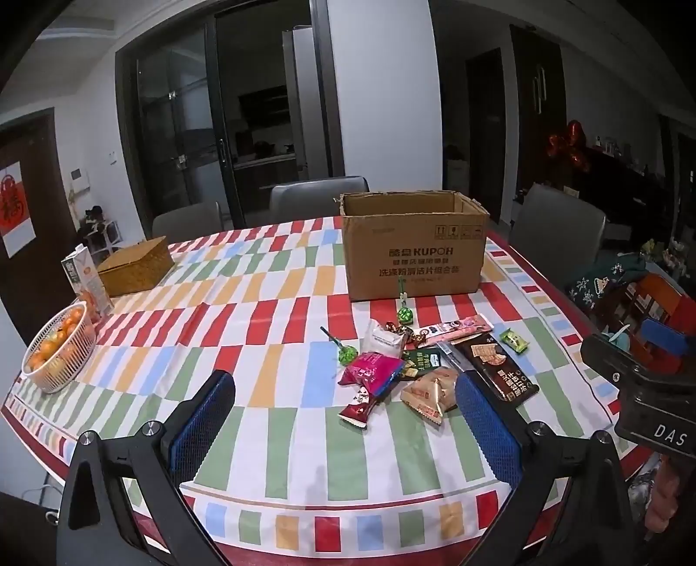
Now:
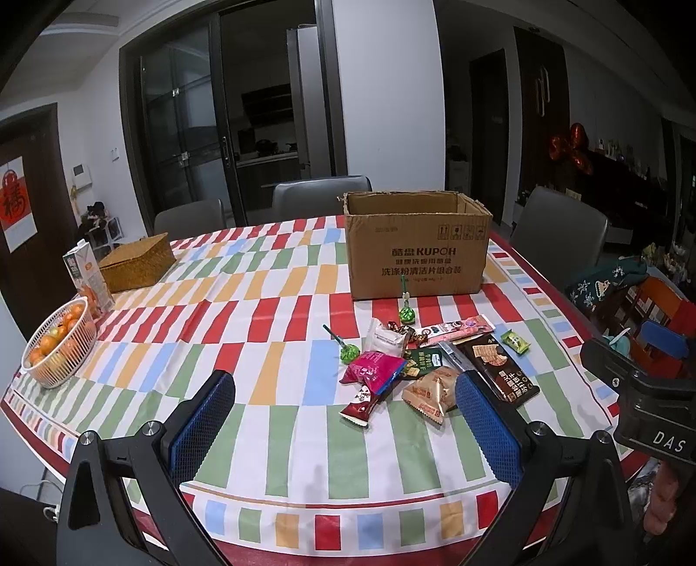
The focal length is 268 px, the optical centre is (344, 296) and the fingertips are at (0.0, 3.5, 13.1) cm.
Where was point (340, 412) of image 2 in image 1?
[339, 414]
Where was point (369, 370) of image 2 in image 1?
[367, 371]
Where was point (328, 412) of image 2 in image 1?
[327, 413]
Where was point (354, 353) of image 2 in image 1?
[352, 354]
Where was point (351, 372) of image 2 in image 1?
[349, 373]
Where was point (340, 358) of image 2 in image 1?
[338, 359]
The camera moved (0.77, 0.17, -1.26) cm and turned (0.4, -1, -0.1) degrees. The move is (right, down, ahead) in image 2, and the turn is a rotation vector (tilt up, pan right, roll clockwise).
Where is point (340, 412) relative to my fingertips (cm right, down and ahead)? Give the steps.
Same point in image 1: (339, 414)
Lens distortion: small
Corrected for the turn = (339, 414) rotated by (-0.4, 1, 0.1) degrees = (343, 416)
Disparity in y = 416 − 412 = 4 px, too small to triangulate
Depth by eye ≈ 27.1 cm
Right of the camera ≈ -0.4 cm
Down from the camera ≈ 12.6 cm
Offset = (right, down, depth) − fingertips = (-0.4, 12.6, 27.1) − (0.0, 3.5, 13.1) = (-0.4, 9.1, 14.0) cm
Between the fingers? no
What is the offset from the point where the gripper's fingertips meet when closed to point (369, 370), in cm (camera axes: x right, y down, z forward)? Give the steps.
Same point in image 1: (367, 371)
Lens distortion: small
Corrected for the turn = (367, 371) rotated by (-0.4, 1, 0.1) degrees = (372, 373)
Disparity in x = 372 − 369 = 3 px, too small to triangulate
Depth by eye ≈ 28.6 cm
Right of the camera ≈ 2.7 cm
Down from the camera ≈ 8.1 cm
Offset = (right, down, depth) − fingertips = (2.7, 8.1, 28.6) − (0.0, 3.5, 13.1) = (2.7, 4.6, 15.5) cm
Between the fingers? no
